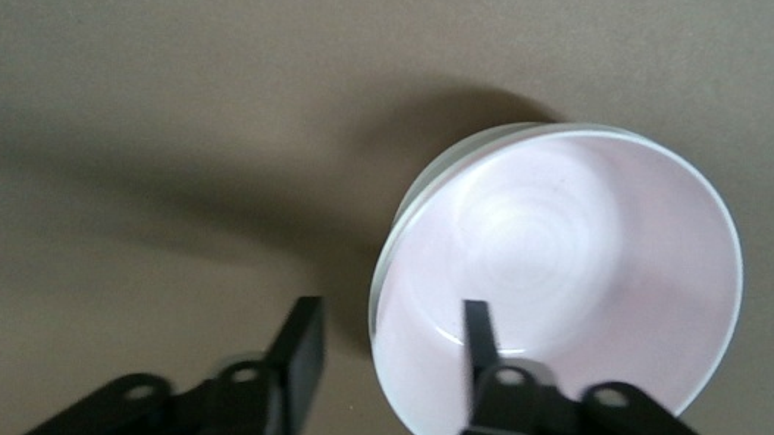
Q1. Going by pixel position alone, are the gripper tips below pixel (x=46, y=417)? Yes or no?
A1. No.

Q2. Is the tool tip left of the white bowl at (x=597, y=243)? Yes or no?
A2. Yes.

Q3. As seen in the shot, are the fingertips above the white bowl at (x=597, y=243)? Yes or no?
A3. No.

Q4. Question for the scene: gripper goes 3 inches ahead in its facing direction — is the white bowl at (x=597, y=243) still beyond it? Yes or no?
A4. No.

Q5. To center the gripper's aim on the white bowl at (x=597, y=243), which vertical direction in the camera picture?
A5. up

